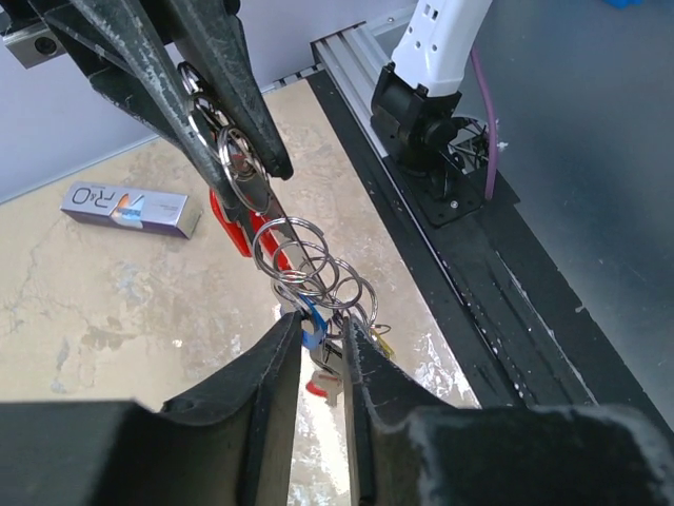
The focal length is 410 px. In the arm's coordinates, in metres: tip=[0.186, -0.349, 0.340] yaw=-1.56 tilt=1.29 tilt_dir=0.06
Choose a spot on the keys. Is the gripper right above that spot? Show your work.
Keys: at (308, 330)
Going straight down, the gripper lands at: (321, 324)
Gap right in the image ≈ -0.004 m
Gap up in the image ≈ -0.003 m
Image right, in the arm's axes = (cos(yaw), sin(yaw)) = (cos(-1.56), sin(-1.56)) = (0.011, -1.000)
Image up, in the arm's axes = (-sin(yaw), cos(yaw)) = (1.000, 0.011)
Move = gap right * image right + gap up * image up = -0.004 * (0.011, -1.000) + (-0.003) * (1.000, 0.011) = (-0.003, 0.004) m
New position = tip + move = (0.186, -0.349) + (-0.003, 0.004) = (0.183, -0.345) m
Distance to move = sqrt((-0.003)^2 + 0.004^2) = 0.005 m
Lined up (within 0.02 m)? 0.005 < 0.02, so yes
